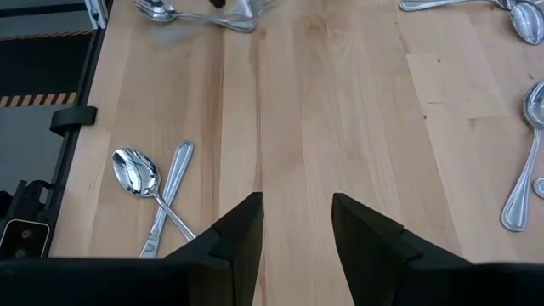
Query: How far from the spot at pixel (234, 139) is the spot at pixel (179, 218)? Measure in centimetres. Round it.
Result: 11 cm
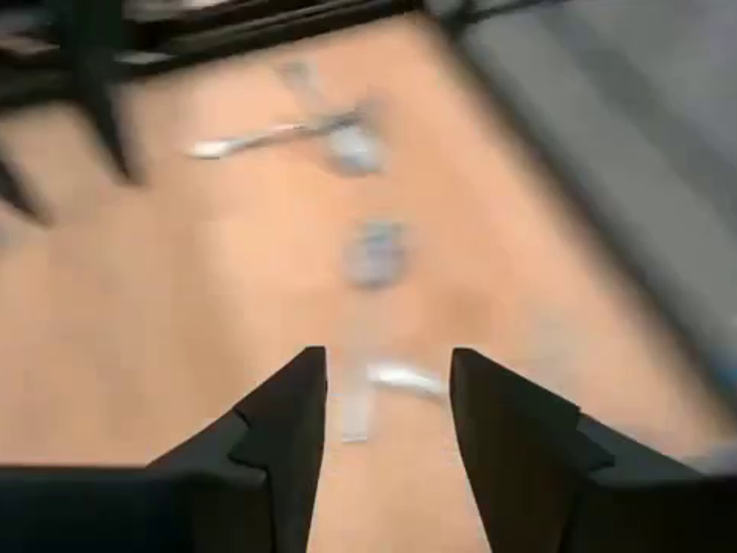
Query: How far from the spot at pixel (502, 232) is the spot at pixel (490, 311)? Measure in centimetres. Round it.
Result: 8 cm
